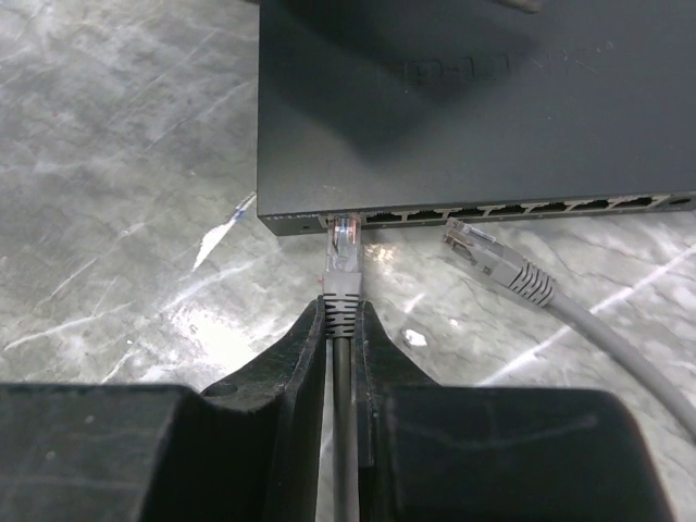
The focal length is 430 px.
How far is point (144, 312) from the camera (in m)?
0.167
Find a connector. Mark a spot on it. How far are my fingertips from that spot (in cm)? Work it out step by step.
Where the fingertips would meet: at (340, 312), depth ≈ 14.9 cm
Connector: at (496, 260), depth ≈ 14.7 cm
Forward = object depth - fingertip depth = 14.7 - 14.9 = -0.2 cm
Right of the fingertips ≈ 5.3 cm
Down from the fingertips ≈ -1.8 cm
Total distance = √(forward² + right² + down²) = √((-0.2)² + 5.3² + (-1.8)²) = 5.6 cm
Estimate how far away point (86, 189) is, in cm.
18.0
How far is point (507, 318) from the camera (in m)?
0.156
